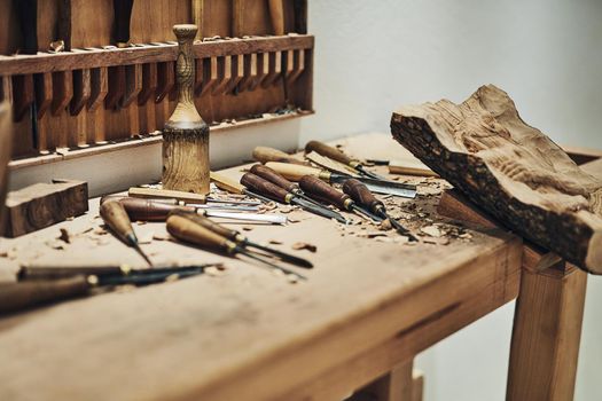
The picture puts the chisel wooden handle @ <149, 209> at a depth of 1.7m.
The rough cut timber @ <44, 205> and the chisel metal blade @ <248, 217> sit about 0.3m from each other.
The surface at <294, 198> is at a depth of 1.8m.
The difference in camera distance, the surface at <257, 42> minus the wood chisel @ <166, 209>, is 0.3m.
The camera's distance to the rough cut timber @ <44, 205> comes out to 1.7m.
